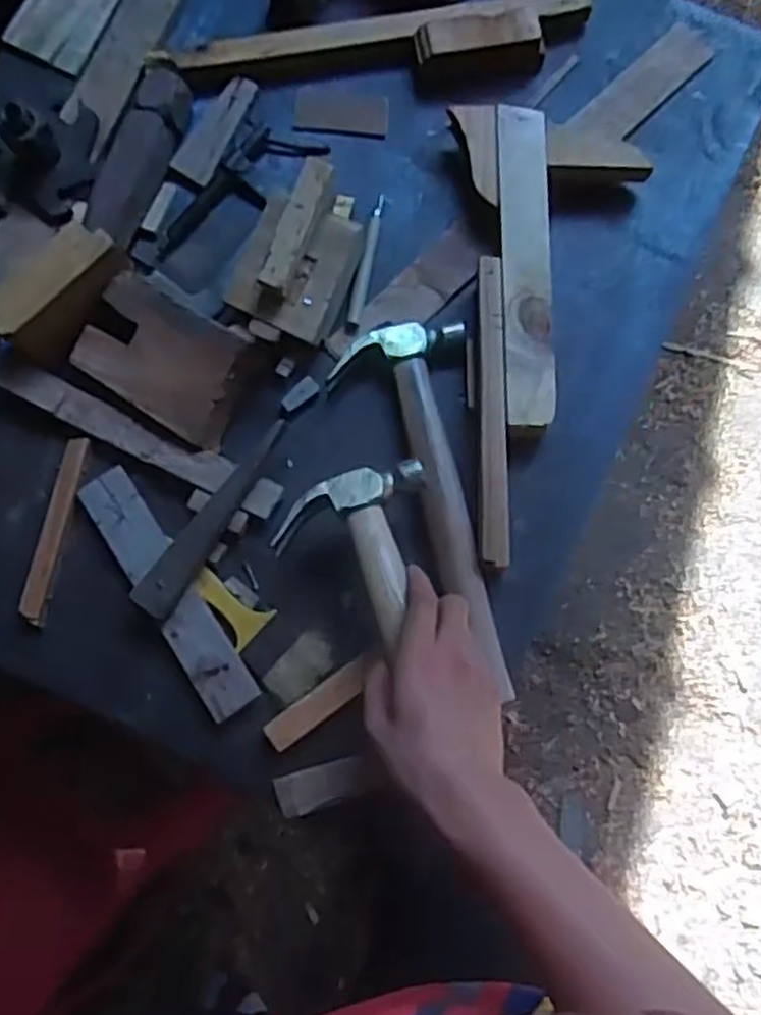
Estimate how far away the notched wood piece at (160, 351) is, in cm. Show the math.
Edge pixels: (84, 326), (232, 411)
Actual size ~ 13.8 cm
Size in pixels = sqrt((232 - 84)**2 + (411 - 326)**2) = 171 px
Focal length ~ 800 px
Distance from the camera = focal length * actual size / size in pixels = 800 * 13.8 / 171 = 64.6 cm
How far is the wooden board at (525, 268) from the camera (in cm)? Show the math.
Edge pixels: (519, 106), (533, 431)
Actual size ~ 26.6 cm
Size in pixels = sqrt((533 - 519)**2 + (431 - 106)**2) = 325 px
Distance from the camera = focal length * actual size / size in pixels = 800 * 26.6 / 325 = 65.5 cm
